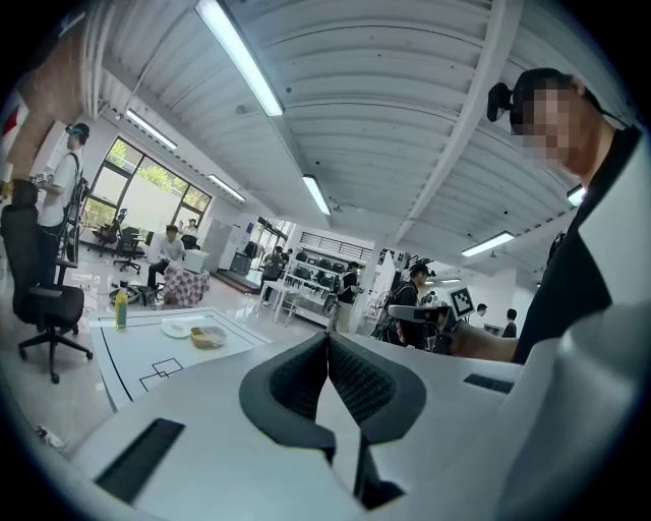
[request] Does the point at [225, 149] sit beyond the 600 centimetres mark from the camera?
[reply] no
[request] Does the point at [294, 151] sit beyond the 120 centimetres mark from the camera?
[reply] yes
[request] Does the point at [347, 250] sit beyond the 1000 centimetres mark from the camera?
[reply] no
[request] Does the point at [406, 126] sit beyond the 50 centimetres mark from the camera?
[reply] yes
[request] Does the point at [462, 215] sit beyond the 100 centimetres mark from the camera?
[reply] yes
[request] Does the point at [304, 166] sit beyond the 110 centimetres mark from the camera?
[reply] yes
